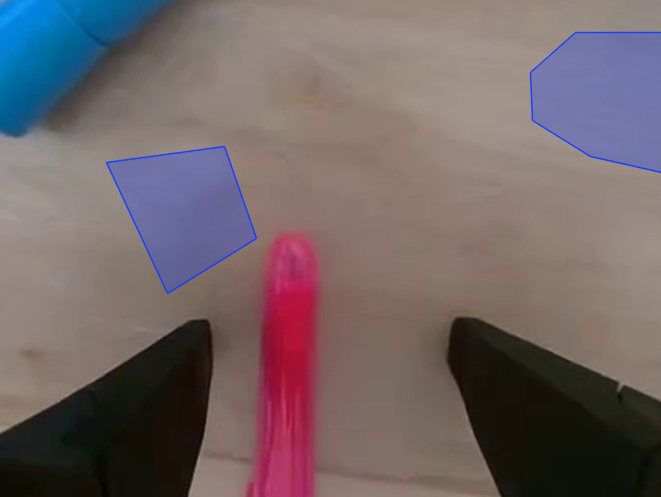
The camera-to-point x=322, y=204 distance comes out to 10.1 centimeters.
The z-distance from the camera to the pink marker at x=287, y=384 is 10.5 centimeters.
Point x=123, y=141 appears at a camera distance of 9.7 centimeters.
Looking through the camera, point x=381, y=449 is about 11.3 centimeters away.
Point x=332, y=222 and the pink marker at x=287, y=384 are 3.3 centimeters apart.
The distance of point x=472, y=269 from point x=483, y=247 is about 0.5 centimeters.
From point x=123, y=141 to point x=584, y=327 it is 9.5 centimeters.
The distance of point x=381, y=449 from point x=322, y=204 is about 5.3 centimeters.
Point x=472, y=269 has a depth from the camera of 10.5 centimeters.
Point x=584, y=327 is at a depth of 10.8 centimeters.
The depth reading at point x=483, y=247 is 10.4 centimeters.
